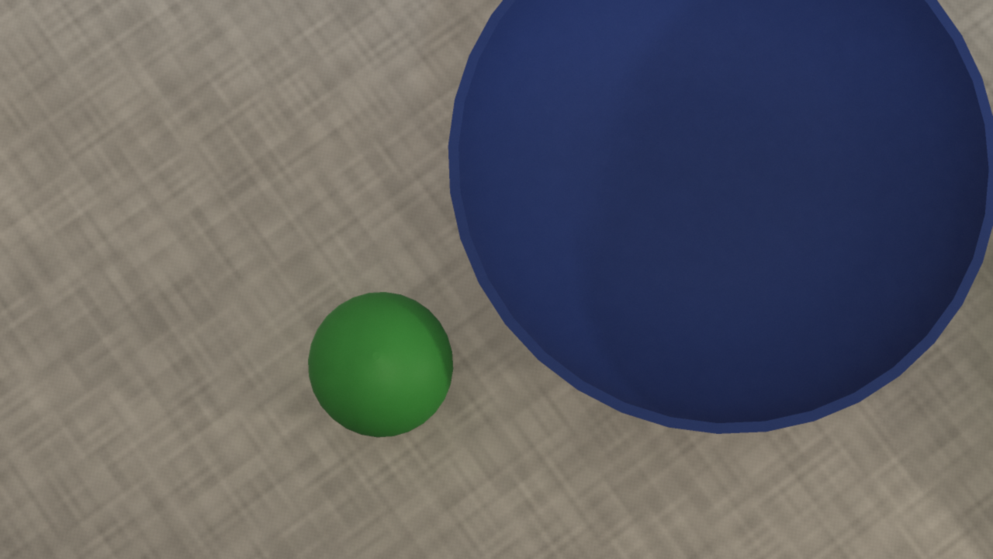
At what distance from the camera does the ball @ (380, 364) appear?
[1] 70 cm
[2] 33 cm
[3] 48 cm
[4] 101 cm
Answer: 3
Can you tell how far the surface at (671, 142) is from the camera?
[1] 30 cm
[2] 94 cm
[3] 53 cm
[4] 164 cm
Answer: 3
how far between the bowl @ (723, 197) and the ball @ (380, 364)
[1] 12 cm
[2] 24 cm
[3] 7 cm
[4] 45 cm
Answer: 1
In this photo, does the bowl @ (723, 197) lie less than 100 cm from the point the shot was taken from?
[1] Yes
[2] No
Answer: 1
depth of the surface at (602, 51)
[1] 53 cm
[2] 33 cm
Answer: 1
